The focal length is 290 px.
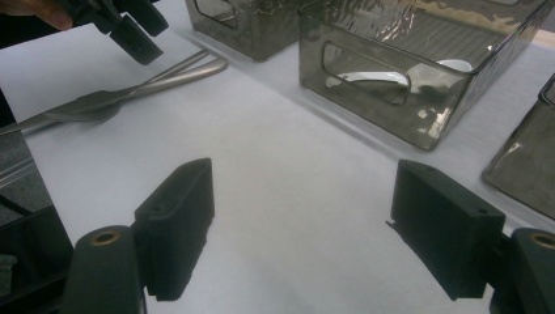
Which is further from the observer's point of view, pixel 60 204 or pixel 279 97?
pixel 279 97

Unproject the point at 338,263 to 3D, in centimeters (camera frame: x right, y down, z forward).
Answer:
(3.9, 6.8, 18.2)

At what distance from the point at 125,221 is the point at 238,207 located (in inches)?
3.32

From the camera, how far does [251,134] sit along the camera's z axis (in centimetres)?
26.2

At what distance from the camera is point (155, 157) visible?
249 millimetres

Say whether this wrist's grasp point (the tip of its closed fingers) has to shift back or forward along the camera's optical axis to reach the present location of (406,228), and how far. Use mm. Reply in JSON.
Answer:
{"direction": "back", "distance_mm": 20}

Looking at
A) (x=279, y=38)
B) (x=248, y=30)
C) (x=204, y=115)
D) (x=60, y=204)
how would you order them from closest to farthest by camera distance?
(x=60, y=204) → (x=204, y=115) → (x=248, y=30) → (x=279, y=38)

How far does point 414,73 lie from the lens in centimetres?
20.2

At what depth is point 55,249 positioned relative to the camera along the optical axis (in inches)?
9.86

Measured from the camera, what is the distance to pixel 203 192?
0.089 meters

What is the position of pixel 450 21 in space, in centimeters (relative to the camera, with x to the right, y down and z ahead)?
(23.6, -18.4, 38.4)

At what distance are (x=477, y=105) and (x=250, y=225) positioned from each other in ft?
0.803

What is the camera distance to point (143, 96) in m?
0.308

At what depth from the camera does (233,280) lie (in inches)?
7.01

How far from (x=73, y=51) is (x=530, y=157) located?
0.497 metres

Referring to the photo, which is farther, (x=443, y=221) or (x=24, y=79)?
(x=24, y=79)

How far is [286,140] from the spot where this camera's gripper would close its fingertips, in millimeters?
144

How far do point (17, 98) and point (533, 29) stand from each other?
0.552m

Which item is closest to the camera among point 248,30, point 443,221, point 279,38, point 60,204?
point 443,221

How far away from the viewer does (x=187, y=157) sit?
9.73 inches

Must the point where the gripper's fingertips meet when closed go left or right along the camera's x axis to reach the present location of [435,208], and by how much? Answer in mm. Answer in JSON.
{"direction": "right", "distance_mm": 35}

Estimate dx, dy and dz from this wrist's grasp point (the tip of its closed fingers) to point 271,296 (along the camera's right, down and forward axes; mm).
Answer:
(-12, 77, 59)

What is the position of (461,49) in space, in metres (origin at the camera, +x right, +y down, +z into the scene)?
(0.220, -0.129, 0.337)

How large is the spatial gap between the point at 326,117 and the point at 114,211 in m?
0.197

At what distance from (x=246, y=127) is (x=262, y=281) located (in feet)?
0.463

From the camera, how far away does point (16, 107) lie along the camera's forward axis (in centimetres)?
30.5

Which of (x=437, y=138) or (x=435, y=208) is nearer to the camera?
(x=435, y=208)
